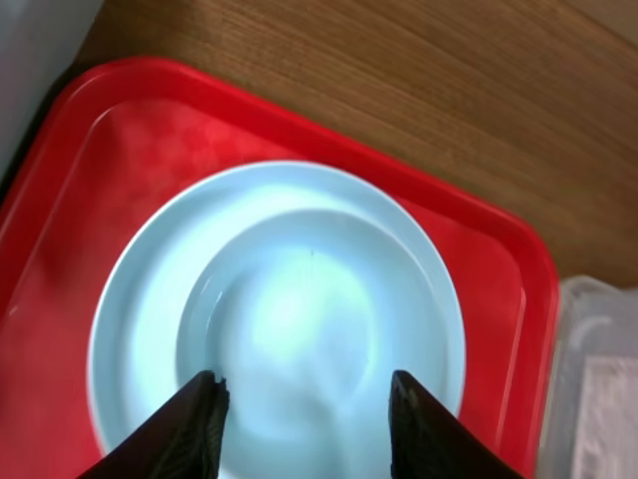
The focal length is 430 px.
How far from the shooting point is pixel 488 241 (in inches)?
10.67

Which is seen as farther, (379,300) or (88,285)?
(379,300)

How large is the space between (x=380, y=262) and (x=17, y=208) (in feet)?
0.571

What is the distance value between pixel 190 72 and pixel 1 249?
0.117m

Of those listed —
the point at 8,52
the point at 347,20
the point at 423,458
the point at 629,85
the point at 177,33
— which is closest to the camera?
the point at 423,458

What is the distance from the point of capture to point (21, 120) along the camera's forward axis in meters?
0.182

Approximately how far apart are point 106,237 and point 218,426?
13.8cm

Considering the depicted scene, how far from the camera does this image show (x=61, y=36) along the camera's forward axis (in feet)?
0.623

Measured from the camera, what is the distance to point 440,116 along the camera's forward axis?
27.6cm

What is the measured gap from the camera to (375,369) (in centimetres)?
23.3

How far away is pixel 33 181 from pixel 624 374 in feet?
0.990

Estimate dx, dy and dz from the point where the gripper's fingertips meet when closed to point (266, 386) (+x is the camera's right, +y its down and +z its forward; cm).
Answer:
(-2.2, 3.8, 11.6)

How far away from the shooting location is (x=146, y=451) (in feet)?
0.199

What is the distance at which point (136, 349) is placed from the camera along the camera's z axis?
19.0 cm

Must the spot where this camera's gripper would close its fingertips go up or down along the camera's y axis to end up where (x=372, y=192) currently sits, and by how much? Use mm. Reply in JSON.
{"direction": "up", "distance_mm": 59}

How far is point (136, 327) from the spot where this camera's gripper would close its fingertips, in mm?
124

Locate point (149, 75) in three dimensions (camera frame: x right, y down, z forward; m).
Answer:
(-0.083, -0.080, 0.207)

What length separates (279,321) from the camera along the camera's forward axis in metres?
0.218

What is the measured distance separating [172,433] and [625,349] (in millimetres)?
251

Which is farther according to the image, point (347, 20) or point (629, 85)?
point (629, 85)

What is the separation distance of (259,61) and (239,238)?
106mm

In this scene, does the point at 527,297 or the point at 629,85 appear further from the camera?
the point at 629,85

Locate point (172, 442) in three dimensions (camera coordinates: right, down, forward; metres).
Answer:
(-0.022, 0.030, 0.064)

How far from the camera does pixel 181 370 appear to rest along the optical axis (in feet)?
0.628

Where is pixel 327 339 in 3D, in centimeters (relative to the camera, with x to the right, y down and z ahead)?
(0.4, 5.3, 22.6)

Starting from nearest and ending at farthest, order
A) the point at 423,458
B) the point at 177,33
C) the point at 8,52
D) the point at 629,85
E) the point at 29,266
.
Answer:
the point at 423,458 → the point at 8,52 → the point at 29,266 → the point at 177,33 → the point at 629,85

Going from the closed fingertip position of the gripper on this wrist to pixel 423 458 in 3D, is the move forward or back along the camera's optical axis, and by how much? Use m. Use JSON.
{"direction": "back", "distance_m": 0.026}
